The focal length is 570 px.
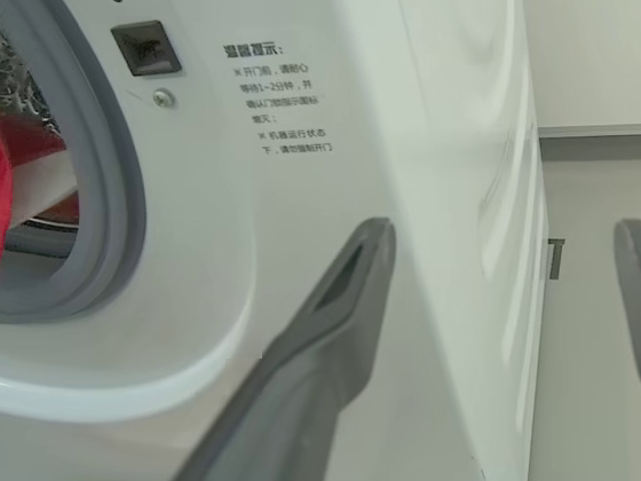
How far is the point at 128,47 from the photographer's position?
262 millimetres

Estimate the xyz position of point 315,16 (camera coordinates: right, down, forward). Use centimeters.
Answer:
(-0.2, -7.9, 20.3)

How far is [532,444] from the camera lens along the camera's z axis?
56.5 cm

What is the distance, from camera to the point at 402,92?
0.243 meters

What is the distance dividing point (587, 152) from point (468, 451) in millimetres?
780

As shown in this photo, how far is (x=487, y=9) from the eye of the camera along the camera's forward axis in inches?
16.67

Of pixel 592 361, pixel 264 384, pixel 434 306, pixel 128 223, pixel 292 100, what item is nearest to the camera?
pixel 264 384

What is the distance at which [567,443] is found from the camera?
1.811 feet

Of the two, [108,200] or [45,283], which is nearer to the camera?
[108,200]

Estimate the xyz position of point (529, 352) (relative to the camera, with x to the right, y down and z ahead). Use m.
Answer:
(0.209, 0.115, 0.555)

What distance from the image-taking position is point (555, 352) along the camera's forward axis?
647 mm

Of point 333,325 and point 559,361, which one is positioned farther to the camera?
point 559,361

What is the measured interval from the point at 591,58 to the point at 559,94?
0.248 feet

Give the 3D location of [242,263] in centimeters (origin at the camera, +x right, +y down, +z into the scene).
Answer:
(-3.8, 1.1, 30.5)

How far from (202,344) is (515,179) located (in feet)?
1.002

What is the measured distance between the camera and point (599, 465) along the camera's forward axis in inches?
20.49

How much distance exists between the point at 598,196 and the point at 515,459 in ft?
1.780

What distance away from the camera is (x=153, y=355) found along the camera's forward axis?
0.419m

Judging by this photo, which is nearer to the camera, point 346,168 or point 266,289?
point 346,168

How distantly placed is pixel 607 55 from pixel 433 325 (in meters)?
0.684

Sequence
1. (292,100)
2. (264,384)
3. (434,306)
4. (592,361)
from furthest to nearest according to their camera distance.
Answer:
1. (592,361)
2. (434,306)
3. (292,100)
4. (264,384)

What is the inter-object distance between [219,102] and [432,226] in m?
0.111

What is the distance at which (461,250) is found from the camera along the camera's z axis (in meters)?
0.327
